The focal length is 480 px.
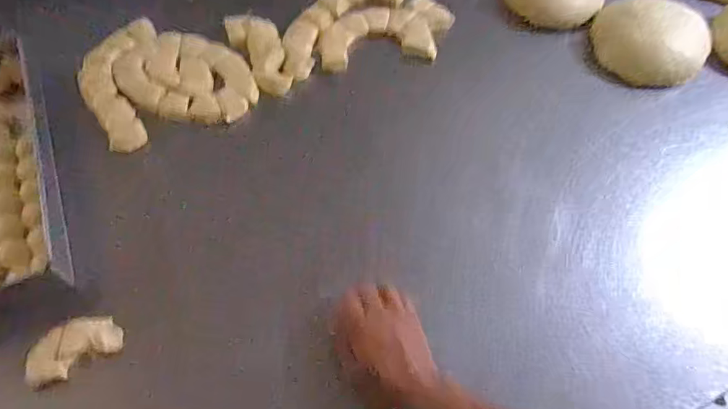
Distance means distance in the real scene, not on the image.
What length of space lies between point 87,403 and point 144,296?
131 millimetres

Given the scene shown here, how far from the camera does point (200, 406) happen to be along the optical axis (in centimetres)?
57.1

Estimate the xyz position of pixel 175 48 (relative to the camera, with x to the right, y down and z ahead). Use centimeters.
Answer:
(-29.6, -24.5, 74.1)

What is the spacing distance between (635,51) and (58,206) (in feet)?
2.934

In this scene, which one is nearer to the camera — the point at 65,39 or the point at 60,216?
the point at 60,216

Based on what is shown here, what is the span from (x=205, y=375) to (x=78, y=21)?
34.68 inches

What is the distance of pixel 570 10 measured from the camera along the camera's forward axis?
84.4 centimetres

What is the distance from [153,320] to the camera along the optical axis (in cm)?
58.9

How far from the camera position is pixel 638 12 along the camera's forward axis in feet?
2.671

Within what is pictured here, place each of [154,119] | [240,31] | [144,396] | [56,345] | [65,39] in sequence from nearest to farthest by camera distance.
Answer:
1. [56,345]
2. [144,396]
3. [154,119]
4. [240,31]
5. [65,39]

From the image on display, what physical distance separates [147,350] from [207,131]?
0.304 metres

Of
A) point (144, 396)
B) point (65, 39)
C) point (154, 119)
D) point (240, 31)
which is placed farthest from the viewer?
point (65, 39)

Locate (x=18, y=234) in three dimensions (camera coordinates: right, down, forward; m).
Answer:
(-0.417, 0.036, 0.564)

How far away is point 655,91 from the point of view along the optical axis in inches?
31.66

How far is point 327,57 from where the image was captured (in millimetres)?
770

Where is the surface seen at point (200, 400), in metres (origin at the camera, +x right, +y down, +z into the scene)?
(-0.199, 0.238, 0.575)

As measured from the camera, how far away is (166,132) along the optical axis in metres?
0.674

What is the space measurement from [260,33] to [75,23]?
22.40 inches

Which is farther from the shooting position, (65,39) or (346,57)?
(65,39)

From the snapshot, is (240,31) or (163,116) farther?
(240,31)

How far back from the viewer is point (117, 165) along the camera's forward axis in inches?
25.54

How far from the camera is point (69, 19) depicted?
102.6 cm

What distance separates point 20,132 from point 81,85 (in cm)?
11.1
